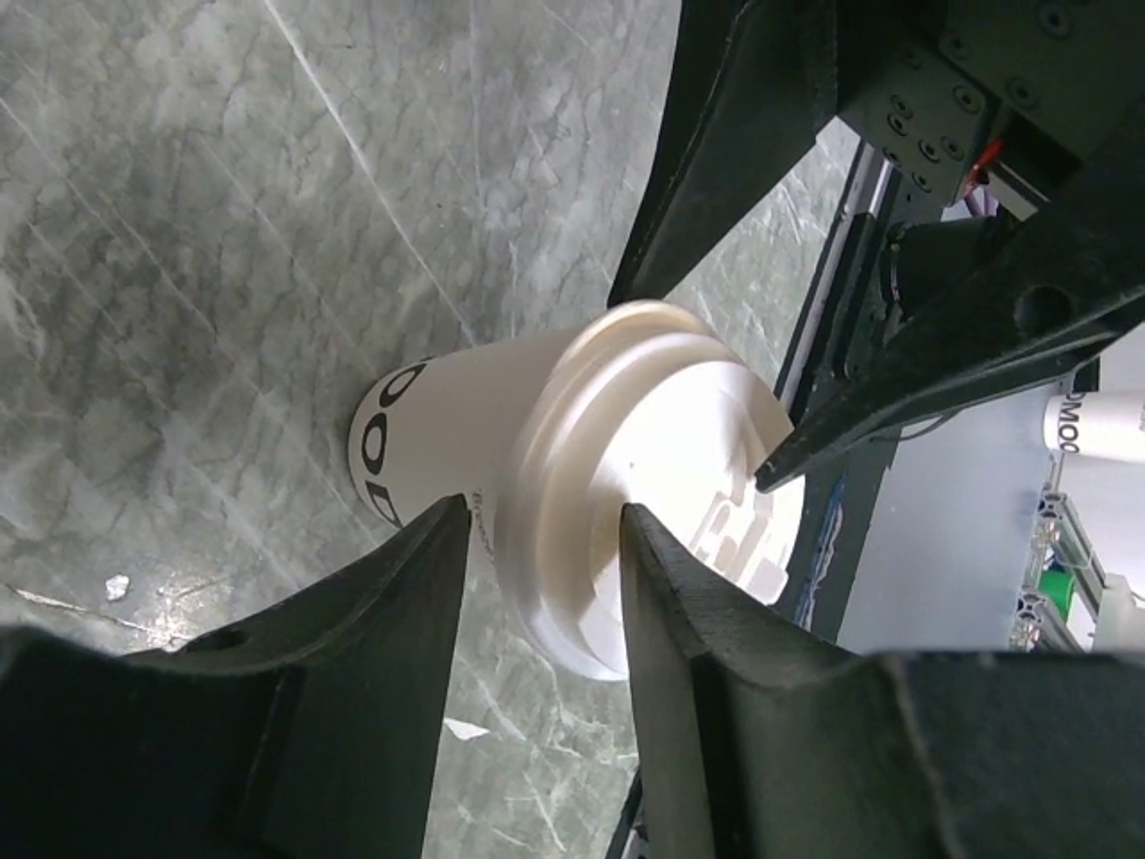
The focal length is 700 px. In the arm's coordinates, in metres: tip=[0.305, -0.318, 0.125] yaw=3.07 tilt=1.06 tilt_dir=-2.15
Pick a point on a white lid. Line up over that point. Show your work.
White lid: pixel (650, 416)
Spot straight below the gripper: (542, 517)
Error right in the image ≈ 0.018 m
Error up in the image ≈ 0.021 m
Image right, in the arm's axes = (cos(yaw), sin(yaw)) = (cos(3.07), sin(3.07)) = (-0.997, 0.072)
Image up, in the arm's axes = (-sin(yaw), cos(yaw)) = (-0.072, -0.997)
Move = error right * image right + error up * image up = 0.018 * (-0.997, 0.072) + 0.021 * (-0.072, -0.997) = (-0.019, -0.020) m
Target = tip + move = (0.305, -0.318) + (-0.019, -0.020) = (0.286, -0.338) m
Distance to move = sqrt((-0.019)^2 + (-0.020)^2) = 0.028 m
Lined up before the move (within 0.02 m)? 0.028 >= 0.02, so no
